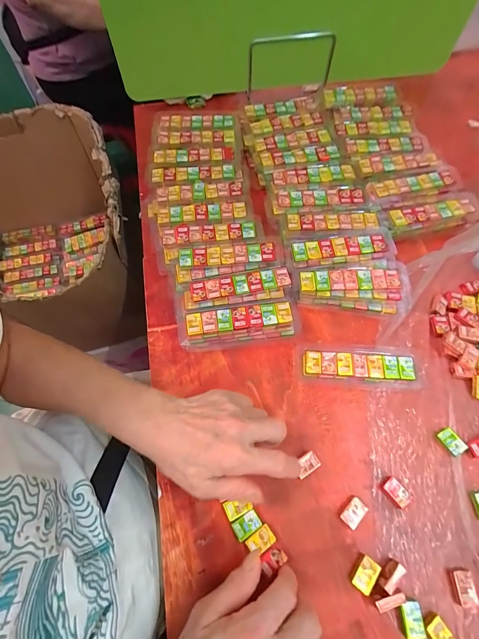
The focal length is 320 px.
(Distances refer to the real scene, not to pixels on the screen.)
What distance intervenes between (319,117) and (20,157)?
0.661m

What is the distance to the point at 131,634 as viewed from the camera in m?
0.269

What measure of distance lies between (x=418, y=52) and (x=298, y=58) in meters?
0.283

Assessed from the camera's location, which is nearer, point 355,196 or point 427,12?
point 355,196

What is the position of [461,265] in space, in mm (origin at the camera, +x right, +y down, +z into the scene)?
(304, -74, 432)

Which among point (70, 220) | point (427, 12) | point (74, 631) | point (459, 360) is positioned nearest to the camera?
point (74, 631)

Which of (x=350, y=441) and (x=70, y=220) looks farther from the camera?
(x=70, y=220)

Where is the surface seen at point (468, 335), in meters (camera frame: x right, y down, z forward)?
(0.268, 0.019, 0.370)

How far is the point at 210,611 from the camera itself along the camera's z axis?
0.770 feet

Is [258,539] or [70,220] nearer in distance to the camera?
[258,539]

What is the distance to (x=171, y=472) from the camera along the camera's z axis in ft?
0.865

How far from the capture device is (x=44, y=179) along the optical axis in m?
0.776

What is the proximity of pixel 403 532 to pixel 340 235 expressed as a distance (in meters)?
0.335

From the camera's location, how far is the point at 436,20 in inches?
23.98

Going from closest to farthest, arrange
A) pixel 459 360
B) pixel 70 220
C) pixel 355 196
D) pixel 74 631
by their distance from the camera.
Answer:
pixel 74 631, pixel 459 360, pixel 355 196, pixel 70 220

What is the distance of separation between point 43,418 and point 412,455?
40.1cm

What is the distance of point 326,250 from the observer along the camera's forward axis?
1.323 ft

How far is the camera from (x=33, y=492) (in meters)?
0.218

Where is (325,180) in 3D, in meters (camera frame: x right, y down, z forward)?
(0.125, -0.202, 0.461)

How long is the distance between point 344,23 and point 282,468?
69.9 cm

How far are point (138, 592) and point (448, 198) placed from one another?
1.949 feet

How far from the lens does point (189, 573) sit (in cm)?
28.6

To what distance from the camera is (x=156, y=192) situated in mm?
448
